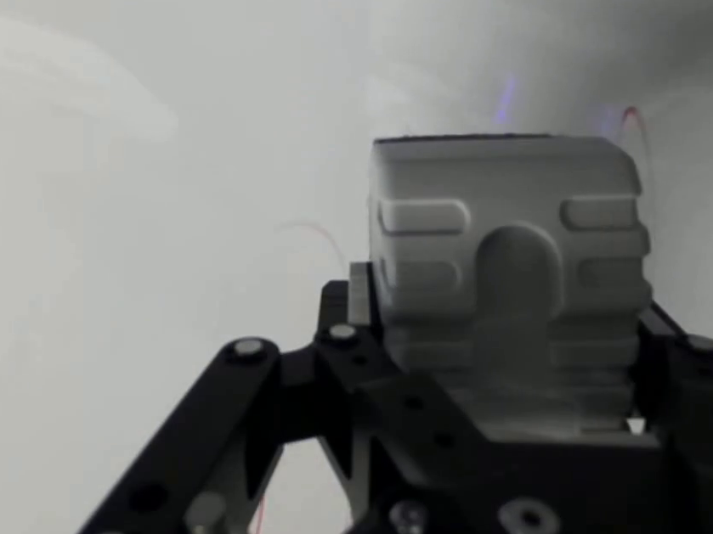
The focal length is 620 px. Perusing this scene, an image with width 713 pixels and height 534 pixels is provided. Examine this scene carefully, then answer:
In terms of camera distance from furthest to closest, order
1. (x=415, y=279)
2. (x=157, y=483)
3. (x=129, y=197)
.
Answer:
(x=129, y=197)
(x=415, y=279)
(x=157, y=483)

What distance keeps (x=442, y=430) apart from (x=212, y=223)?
20.9 centimetres

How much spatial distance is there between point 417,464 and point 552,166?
7.8 cm

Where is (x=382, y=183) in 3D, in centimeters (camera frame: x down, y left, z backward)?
(-1.8, -0.6, -13.5)

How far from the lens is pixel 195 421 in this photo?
0.336 feet

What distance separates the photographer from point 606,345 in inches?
5.28

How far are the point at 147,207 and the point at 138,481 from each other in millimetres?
211

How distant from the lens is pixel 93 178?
0.280 meters

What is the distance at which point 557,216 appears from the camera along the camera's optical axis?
0.132 m

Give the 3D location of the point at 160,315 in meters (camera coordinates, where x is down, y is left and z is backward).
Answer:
(0.022, 0.091, -0.285)

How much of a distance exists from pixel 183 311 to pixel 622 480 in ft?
0.747

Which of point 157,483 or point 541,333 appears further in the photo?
point 541,333

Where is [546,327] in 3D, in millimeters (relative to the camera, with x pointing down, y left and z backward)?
(13, -41, -134)

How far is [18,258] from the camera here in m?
0.286

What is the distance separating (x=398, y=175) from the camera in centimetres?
13.5

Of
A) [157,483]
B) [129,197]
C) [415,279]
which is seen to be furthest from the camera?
[129,197]

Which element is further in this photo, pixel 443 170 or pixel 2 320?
pixel 2 320

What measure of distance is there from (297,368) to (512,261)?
0.167 ft

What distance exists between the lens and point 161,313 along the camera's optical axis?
0.285 m

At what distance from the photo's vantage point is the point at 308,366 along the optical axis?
128mm

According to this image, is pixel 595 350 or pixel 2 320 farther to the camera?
pixel 2 320

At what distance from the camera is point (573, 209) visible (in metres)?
0.133

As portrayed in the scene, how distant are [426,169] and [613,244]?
0.139 ft
